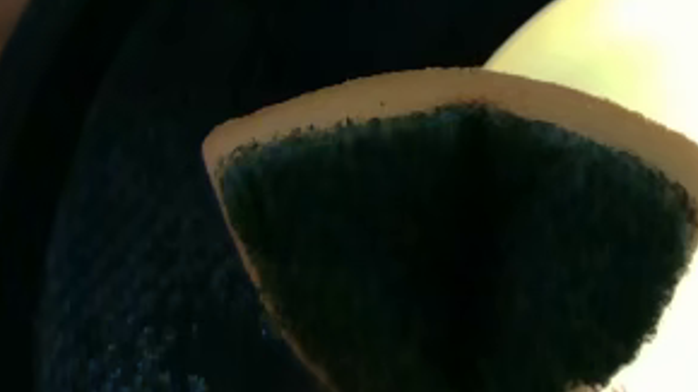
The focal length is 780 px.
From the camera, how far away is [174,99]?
199mm

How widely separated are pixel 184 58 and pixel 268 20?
0.074 feet

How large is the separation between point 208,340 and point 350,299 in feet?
0.410

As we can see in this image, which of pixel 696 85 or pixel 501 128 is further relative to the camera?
pixel 696 85

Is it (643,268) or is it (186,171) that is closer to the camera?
(643,268)

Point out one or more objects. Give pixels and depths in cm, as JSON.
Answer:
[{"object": "sponge", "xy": [456, 246], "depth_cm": 7.8}]

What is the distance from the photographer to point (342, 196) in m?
0.080

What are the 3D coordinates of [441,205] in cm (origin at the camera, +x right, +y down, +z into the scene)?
(0.9, 0.1, 7.8)

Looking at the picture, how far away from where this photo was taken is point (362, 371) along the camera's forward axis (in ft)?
0.264

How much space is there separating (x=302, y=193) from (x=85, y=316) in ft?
0.436

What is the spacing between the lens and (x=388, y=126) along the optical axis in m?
0.079

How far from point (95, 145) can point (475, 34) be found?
97 millimetres

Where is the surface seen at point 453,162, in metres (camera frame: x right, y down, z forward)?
(0.011, -0.003, 0.077)

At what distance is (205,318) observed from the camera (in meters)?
0.199

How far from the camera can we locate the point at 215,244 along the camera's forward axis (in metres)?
0.198

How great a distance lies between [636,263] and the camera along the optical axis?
0.254ft

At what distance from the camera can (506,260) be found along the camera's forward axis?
0.077m

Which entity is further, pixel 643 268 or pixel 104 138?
pixel 104 138
